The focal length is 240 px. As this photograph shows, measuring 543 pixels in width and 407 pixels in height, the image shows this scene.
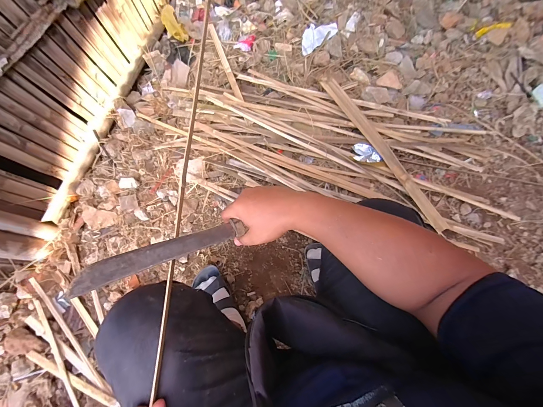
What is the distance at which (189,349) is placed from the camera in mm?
346

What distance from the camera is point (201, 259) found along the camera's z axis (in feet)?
2.638

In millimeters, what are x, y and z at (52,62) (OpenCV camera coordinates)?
(-664, -427, 733)

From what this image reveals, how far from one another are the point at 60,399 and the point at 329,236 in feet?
2.987

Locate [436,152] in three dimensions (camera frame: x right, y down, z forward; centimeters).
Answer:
(54.5, -16.7, 79.7)

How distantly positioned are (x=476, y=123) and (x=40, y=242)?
5.052 feet

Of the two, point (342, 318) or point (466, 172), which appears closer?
point (342, 318)

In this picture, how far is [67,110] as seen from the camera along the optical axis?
2.636 ft

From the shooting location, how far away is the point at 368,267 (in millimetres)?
311

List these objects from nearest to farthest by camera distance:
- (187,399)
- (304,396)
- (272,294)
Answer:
(304,396), (187,399), (272,294)

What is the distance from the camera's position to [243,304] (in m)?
0.753

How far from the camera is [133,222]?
81.5 cm

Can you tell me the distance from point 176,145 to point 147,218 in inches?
11.03

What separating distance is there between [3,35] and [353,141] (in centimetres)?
102.1

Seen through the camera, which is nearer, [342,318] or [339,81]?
[342,318]

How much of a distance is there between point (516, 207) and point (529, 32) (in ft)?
2.416

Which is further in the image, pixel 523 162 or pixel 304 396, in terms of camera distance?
pixel 523 162

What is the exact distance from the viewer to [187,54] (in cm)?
103.1

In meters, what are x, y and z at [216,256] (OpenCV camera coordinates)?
(-0.181, 0.177, 0.804)

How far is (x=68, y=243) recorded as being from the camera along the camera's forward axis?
76.5 cm

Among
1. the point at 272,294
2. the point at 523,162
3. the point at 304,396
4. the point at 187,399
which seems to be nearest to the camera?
the point at 304,396

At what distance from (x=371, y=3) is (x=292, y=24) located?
1.147 ft

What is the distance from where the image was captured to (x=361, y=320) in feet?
1.181
